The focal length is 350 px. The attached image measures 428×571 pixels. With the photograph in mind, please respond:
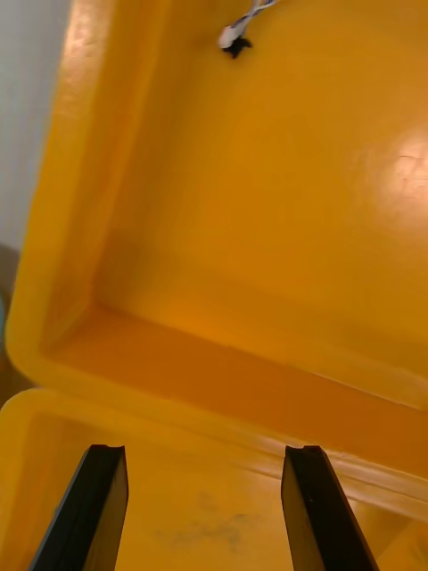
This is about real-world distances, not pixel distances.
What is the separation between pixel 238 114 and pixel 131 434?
0.592 feet

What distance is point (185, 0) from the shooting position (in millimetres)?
173

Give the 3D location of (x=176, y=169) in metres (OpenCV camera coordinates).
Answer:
(-0.017, -0.066, 0.201)

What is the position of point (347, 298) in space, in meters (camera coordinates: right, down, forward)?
(0.091, 0.009, 0.226)

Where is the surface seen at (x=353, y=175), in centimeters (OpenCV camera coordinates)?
(8.4, -6.3, 20.0)

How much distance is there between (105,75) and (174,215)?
0.090 metres

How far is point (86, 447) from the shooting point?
0.897ft

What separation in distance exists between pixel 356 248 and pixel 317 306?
1.71 inches

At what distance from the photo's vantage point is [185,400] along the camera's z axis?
0.182 metres

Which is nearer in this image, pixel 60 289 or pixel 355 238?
pixel 60 289

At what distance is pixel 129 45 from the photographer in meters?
0.147

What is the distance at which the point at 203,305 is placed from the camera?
0.753 feet

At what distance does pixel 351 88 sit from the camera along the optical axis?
185 mm

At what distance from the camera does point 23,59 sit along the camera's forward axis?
184mm

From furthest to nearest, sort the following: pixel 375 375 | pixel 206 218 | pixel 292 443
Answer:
pixel 375 375
pixel 206 218
pixel 292 443

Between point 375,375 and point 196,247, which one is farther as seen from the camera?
point 375,375

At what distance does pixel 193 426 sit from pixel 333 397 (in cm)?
10.4

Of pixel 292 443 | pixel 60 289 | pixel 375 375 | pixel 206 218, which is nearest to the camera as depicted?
pixel 60 289

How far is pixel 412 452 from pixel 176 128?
0.235 meters

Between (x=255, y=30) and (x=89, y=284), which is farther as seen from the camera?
(x=89, y=284)

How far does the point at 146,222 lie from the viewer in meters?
0.211

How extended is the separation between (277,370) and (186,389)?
76 millimetres

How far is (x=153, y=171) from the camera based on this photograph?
20.1cm
